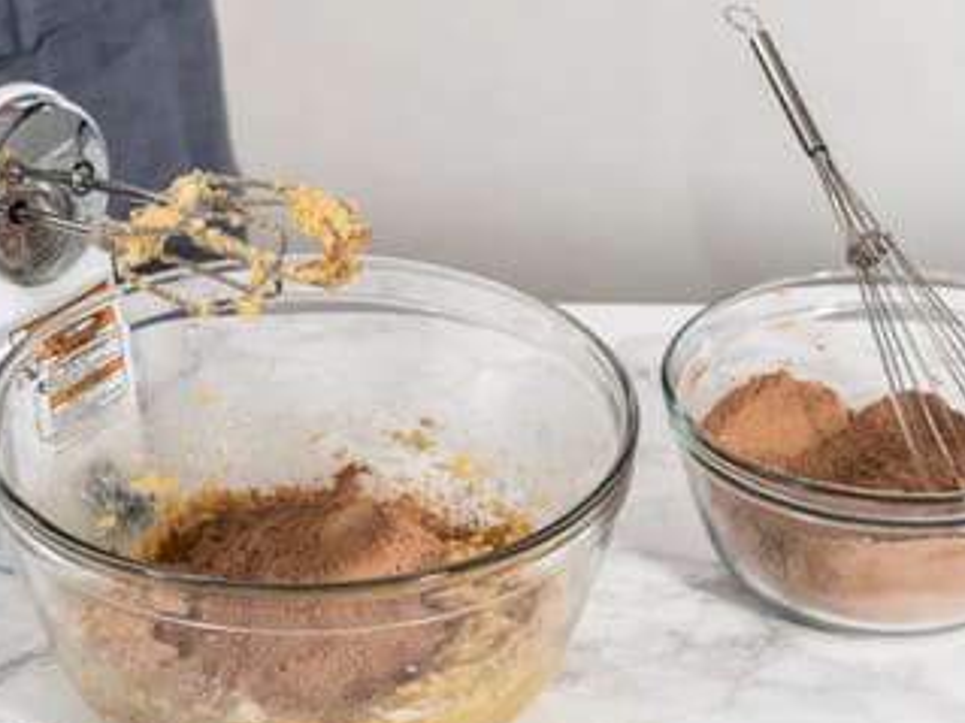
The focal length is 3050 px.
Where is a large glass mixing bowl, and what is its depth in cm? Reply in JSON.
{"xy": [304, 422], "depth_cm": 134.2}
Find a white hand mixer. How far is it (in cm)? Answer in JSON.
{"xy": [19, 255], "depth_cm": 126.2}
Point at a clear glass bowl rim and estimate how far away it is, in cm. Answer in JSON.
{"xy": [370, 585], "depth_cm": 112.7}
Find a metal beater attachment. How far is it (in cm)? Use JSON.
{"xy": [201, 231], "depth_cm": 120.3}
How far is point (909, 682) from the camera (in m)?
1.241
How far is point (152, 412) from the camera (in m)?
1.330
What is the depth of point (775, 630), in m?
1.275
